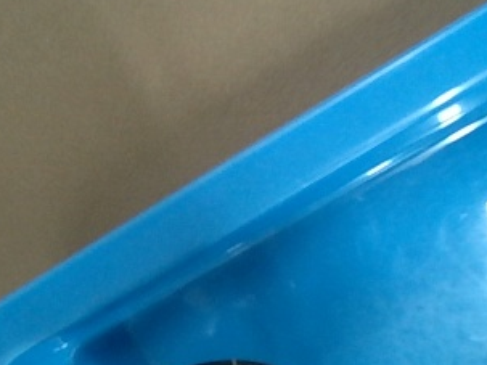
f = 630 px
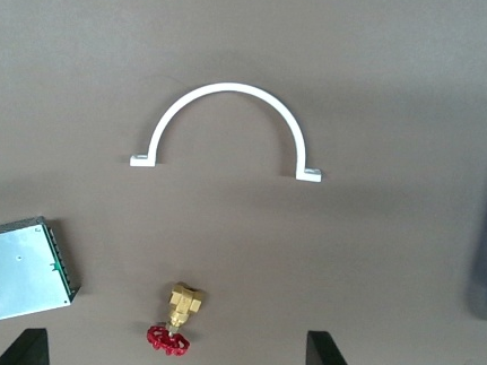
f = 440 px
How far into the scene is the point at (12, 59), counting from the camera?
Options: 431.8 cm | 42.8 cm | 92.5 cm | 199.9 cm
42.8 cm
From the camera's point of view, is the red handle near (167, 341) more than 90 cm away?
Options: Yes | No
No
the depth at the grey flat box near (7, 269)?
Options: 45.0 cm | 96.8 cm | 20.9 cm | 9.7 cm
45.0 cm
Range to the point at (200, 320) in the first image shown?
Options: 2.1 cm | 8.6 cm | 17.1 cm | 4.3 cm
17.1 cm
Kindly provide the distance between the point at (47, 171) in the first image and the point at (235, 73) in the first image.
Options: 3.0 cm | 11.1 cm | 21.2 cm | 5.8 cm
5.8 cm
